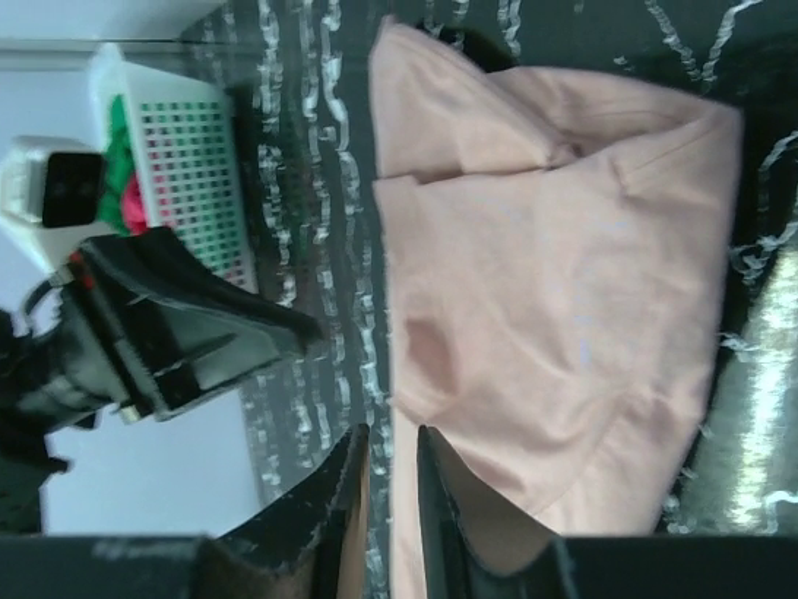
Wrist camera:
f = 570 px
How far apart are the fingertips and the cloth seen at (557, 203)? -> I'd put it at 0.120 meters.
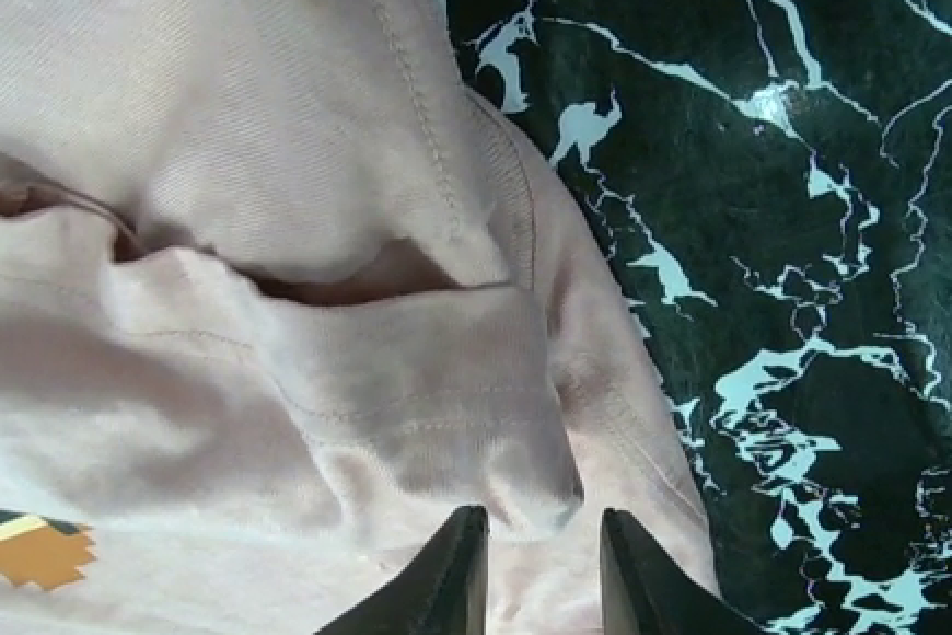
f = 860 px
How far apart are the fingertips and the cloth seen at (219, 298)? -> I'd put it at 0.080 meters.
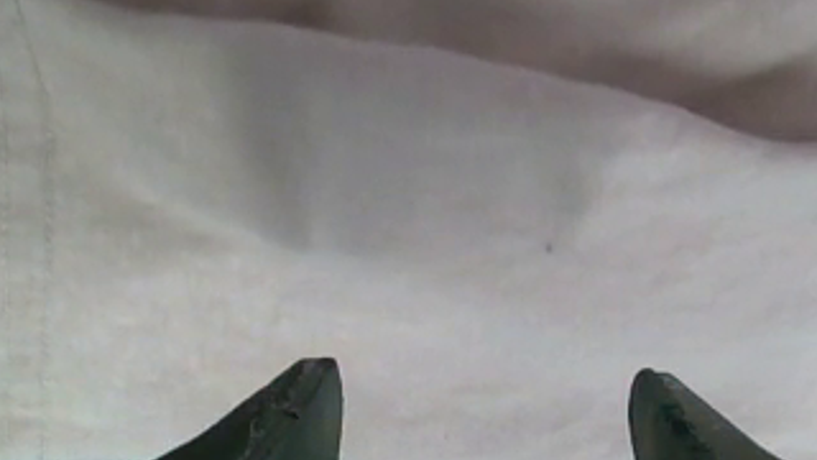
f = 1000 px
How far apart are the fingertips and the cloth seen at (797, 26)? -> I'd put it at 0.081 meters.
